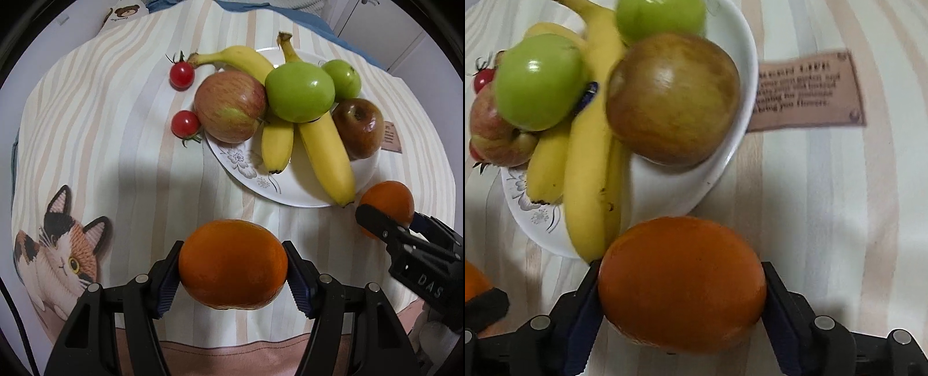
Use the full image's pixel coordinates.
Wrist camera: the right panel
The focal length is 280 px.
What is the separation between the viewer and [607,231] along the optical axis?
122mm

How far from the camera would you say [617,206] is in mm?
129

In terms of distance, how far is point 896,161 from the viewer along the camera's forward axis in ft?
0.34

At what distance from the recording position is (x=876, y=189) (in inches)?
4.19

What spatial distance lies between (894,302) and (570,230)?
15.1 cm

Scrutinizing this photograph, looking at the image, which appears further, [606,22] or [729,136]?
[606,22]

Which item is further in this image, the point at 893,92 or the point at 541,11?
the point at 541,11

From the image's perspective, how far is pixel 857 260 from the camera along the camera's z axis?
0.341 ft

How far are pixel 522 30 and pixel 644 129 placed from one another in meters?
0.21

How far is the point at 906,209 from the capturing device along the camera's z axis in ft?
0.33

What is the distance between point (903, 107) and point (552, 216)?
0.21m

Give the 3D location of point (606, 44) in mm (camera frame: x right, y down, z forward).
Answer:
(-54, -87, 151)

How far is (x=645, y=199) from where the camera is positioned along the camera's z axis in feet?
0.47

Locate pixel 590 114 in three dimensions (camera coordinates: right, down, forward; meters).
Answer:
(-0.055, -0.038, 0.137)

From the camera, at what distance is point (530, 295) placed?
16.1 centimetres

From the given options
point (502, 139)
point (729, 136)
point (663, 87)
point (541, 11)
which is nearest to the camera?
point (663, 87)

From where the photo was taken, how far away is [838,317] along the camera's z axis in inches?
4.01

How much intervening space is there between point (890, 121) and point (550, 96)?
16.6cm

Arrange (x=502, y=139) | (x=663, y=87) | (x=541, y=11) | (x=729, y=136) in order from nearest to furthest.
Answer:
1. (x=663, y=87)
2. (x=729, y=136)
3. (x=502, y=139)
4. (x=541, y=11)

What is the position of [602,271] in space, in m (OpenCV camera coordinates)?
(-0.033, 0.030, 0.093)

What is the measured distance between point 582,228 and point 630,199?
31 mm

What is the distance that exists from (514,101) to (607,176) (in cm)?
6.5
